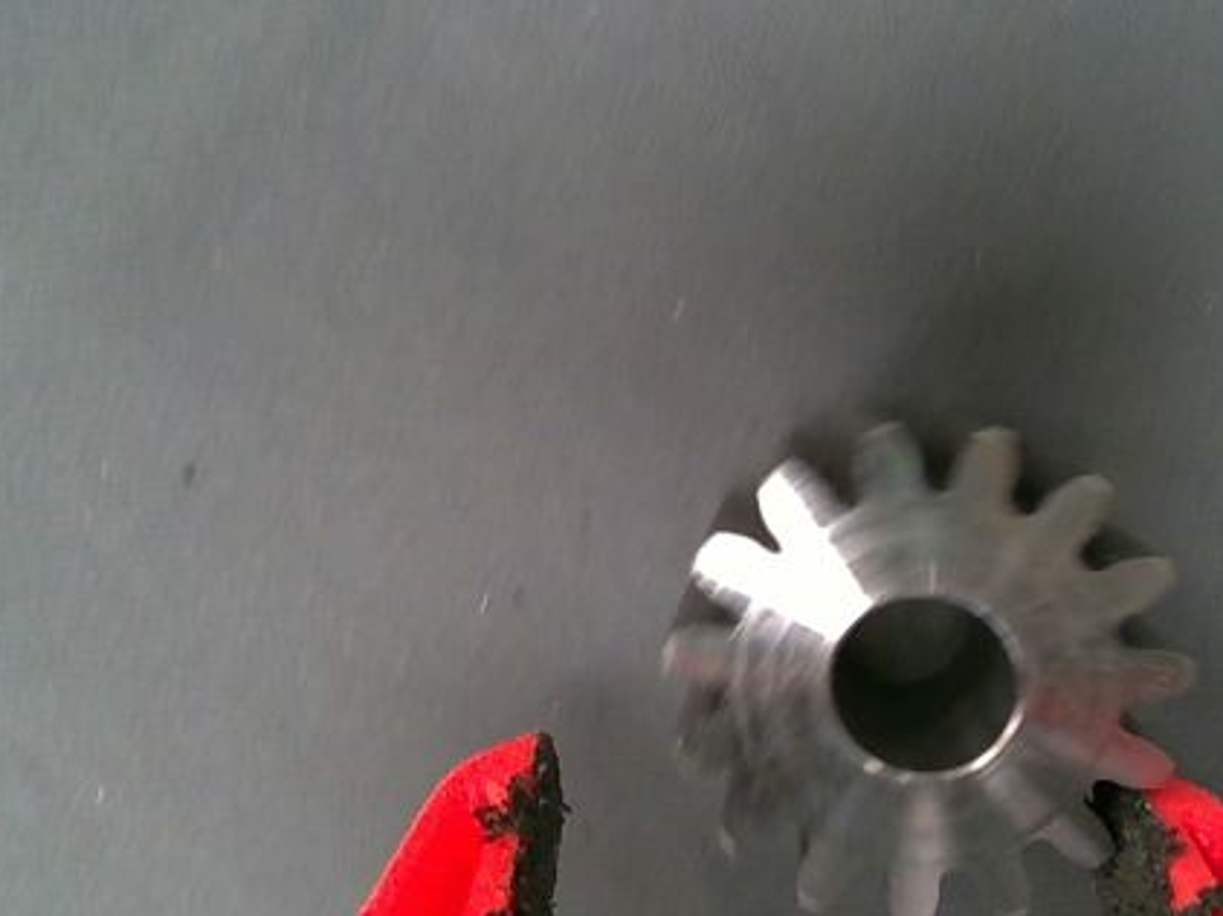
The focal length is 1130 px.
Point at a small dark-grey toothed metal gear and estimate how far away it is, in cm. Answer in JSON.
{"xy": [870, 618], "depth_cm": 10.3}
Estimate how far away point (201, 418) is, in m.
0.116
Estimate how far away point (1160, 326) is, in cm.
10.6
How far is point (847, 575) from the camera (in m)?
0.100
